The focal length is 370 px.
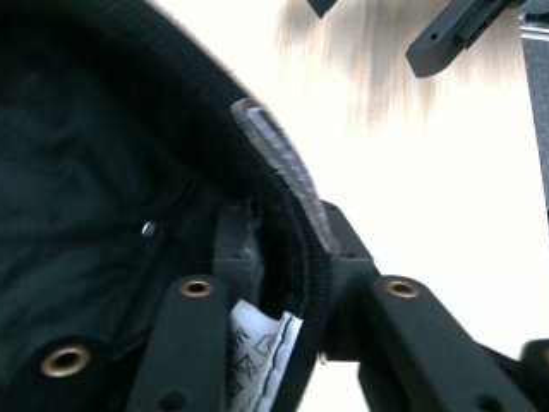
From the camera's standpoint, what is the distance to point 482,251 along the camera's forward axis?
0.195 m

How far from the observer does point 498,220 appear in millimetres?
202

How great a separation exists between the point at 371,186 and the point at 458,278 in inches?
2.44

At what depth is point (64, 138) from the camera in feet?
0.526

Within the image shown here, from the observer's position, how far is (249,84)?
0.756 feet

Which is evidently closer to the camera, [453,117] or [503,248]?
[503,248]

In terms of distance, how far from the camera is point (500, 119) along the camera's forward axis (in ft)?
0.744

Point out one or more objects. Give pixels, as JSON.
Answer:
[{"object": "white care label", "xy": [258, 342]}]

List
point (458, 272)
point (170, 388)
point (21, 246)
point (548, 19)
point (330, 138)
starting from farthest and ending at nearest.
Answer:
point (548, 19), point (330, 138), point (458, 272), point (21, 246), point (170, 388)

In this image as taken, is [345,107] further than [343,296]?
Yes

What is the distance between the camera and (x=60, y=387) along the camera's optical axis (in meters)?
0.049

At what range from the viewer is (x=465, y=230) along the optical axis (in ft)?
0.651

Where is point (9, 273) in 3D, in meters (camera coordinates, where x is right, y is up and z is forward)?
(-0.121, -0.031, 0.159)

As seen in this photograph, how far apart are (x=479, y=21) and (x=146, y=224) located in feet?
0.564

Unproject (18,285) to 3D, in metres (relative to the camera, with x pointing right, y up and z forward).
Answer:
(-0.117, -0.036, 0.159)

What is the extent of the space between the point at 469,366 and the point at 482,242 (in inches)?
6.42

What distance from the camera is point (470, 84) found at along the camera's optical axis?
0.775 feet

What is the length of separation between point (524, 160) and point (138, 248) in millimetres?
212
